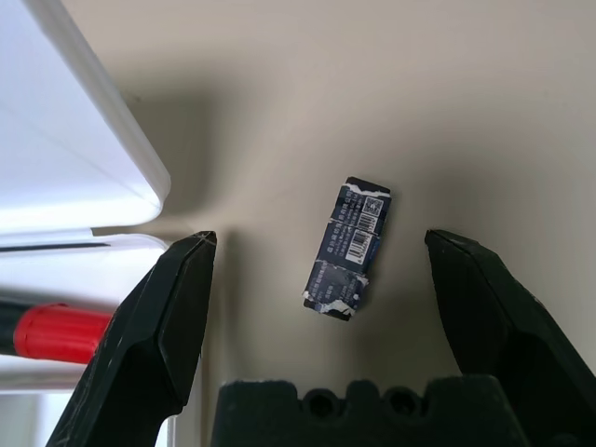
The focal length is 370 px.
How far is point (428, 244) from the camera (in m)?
0.12
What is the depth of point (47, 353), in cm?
11.4
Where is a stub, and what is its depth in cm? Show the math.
Position in the image: (338, 281)
Edges: (326, 314), (372, 183)
Span in the image = √((372 - 326)² + (314 - 183)²) = 139 px
True span ≈ 4.6 cm
Depth = focal length · true span / span in the image = 370 · 4.6 / 139 = 12.2 cm
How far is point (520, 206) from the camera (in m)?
0.12
